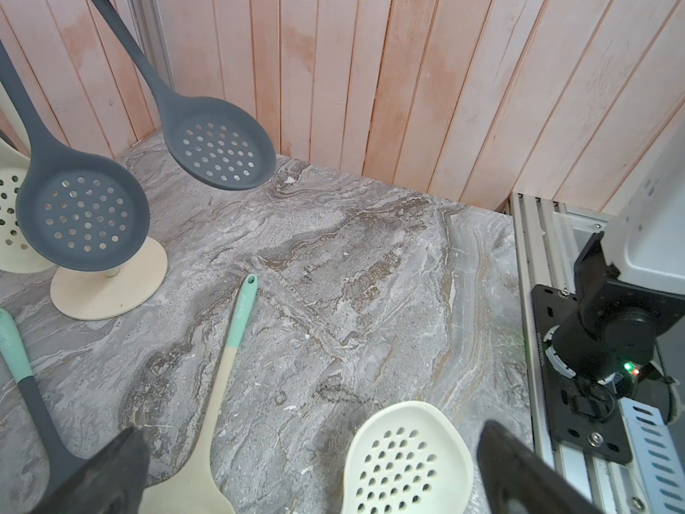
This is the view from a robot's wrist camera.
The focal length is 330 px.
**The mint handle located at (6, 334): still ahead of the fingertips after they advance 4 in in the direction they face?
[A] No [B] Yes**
[B] Yes

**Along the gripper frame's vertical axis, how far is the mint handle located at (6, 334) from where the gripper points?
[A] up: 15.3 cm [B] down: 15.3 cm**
[B] down: 15.3 cm

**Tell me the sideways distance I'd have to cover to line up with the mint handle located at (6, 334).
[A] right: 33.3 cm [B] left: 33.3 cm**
[B] left: 33.3 cm

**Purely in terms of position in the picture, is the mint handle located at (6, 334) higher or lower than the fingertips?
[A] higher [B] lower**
[A] higher

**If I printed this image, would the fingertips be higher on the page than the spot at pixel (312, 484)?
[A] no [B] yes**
[B] yes

